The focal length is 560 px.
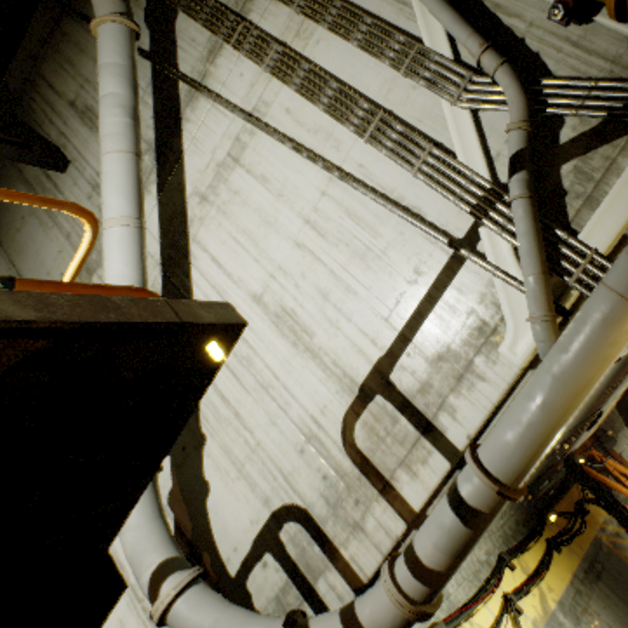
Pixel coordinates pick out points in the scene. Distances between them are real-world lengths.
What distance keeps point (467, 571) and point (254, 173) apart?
25.5ft

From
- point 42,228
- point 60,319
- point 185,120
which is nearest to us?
point 60,319

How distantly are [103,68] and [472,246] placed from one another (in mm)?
5671

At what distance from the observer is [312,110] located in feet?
23.8

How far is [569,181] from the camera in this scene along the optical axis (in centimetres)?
517

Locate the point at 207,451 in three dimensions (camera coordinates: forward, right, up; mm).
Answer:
(8125, -1344, -1765)

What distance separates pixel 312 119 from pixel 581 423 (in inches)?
441

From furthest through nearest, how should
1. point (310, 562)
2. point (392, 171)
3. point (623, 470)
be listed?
point (623, 470)
point (310, 562)
point (392, 171)

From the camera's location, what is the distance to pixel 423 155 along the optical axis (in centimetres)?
603

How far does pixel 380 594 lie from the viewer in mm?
5823

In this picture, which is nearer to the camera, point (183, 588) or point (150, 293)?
point (150, 293)

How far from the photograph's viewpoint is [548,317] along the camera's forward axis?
4944 mm

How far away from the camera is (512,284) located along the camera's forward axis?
541cm

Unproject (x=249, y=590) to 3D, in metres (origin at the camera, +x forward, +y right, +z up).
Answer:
(7.58, -0.70, -3.30)

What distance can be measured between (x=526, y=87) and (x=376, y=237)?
2413 mm

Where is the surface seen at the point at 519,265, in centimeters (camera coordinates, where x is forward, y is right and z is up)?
(540, 209, 49)

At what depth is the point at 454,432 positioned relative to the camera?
5.93 meters

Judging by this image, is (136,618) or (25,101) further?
(25,101)

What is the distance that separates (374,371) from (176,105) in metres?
5.45

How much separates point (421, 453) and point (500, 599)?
18.5ft

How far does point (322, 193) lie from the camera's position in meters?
7.09

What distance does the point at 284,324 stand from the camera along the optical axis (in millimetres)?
7400

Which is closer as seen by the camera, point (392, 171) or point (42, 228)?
point (392, 171)
